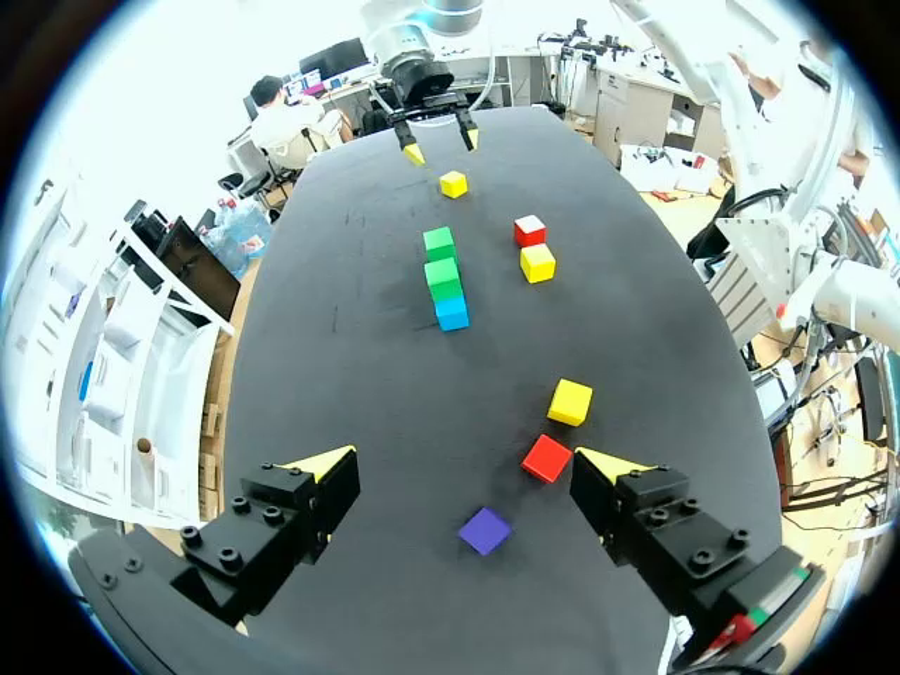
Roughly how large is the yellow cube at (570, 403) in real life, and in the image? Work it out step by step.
Physical span ≈ 3.4 cm
Endpoints: (564, 422), (577, 384)
Span in pixels = √((577 - 564)² + (422 - 384)²) = 40 px
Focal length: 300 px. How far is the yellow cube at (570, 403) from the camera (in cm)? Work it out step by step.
Depth = focal length · physical span / span in pixels = 300 · 3.4 / 40 = 25.5 cm
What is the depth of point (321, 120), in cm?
153.2
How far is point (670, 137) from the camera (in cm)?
139.6
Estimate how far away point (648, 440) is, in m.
0.234
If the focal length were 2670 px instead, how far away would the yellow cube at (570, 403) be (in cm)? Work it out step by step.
Depth = focal length · physical span / span in pixels = 2670 · 3.4 / 40 = 226.9 cm
